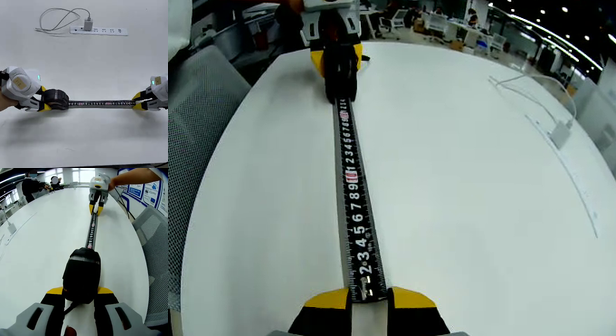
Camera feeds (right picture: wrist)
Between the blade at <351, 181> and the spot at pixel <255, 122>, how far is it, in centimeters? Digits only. 19
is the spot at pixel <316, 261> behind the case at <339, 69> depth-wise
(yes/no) No
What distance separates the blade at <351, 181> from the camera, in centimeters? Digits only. 17
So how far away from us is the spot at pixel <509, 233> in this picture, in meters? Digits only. 0.16
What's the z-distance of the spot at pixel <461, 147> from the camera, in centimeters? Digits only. 22
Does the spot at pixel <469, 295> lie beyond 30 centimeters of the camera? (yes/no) No
